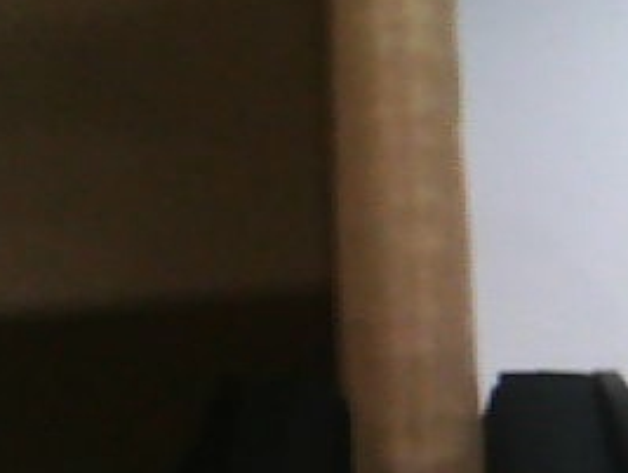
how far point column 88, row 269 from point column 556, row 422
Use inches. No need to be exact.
About 9 inches apart.

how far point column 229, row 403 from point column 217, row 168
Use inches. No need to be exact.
About 8 inches apart.

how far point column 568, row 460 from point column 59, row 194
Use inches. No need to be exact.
About 9 inches apart.

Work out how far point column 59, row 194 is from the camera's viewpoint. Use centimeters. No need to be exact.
Its depth is about 31 centimeters.

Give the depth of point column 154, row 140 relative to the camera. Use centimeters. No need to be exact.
Somewhere near 31 centimeters.

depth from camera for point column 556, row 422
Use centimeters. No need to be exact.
About 10 centimeters from the camera.

